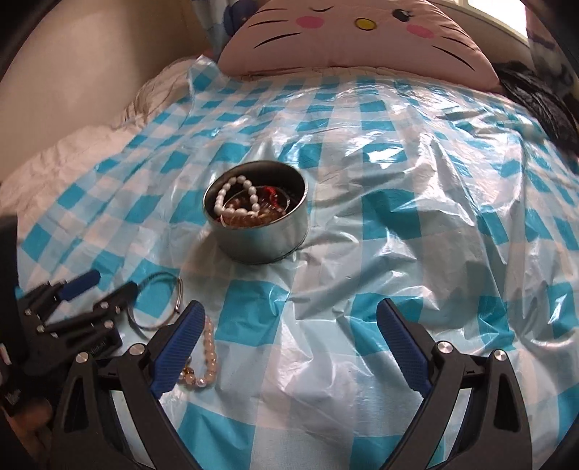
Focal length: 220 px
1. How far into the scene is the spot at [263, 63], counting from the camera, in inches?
About 24.8 in
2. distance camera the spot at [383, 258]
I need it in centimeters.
About 17.2 cm
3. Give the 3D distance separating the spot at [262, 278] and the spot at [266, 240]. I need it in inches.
About 1.3 in
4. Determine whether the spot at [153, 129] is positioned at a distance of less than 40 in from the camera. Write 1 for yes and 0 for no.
1
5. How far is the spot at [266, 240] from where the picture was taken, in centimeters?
About 17.8 cm
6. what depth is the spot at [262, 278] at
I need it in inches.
About 7.2 in
